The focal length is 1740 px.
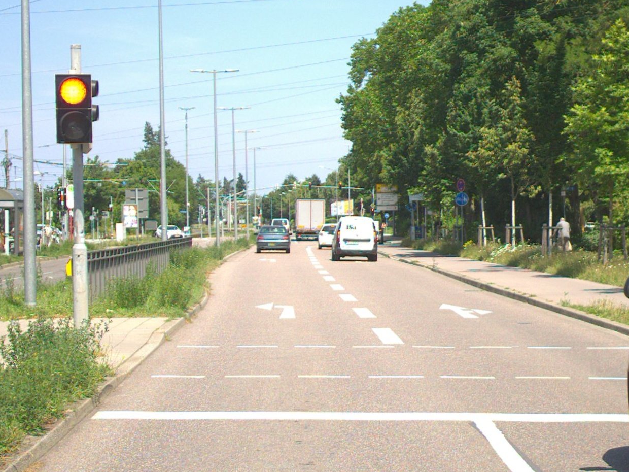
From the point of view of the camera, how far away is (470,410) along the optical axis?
1403cm

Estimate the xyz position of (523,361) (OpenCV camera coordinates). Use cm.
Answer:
(228, 135, 1889)

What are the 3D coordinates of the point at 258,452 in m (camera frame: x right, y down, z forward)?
(-0.37, 1.42, 11.45)

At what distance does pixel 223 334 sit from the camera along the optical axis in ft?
75.4

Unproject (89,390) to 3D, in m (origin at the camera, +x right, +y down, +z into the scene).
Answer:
(-1.79, 1.21, 13.82)

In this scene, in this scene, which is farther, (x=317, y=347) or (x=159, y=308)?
(x=159, y=308)

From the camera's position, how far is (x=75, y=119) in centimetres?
1852

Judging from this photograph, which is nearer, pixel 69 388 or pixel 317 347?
pixel 69 388

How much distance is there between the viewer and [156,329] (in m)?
22.3

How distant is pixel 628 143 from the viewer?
42.3m

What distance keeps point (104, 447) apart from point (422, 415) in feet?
9.84

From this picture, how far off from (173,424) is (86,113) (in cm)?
623

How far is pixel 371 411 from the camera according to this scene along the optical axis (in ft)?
45.9

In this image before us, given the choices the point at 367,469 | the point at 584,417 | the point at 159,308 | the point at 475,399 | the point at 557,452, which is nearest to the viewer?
the point at 367,469

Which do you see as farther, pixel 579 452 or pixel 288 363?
pixel 288 363

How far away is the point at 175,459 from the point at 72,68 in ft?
27.5

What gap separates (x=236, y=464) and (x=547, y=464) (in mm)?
1971

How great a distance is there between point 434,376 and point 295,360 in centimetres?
210

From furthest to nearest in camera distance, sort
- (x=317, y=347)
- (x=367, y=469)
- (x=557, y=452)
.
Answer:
(x=317, y=347) > (x=557, y=452) > (x=367, y=469)

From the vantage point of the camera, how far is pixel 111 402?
1422cm

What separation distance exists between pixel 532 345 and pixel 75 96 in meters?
6.52

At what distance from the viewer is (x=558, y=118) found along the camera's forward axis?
52.0 metres

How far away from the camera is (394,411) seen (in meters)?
14.0
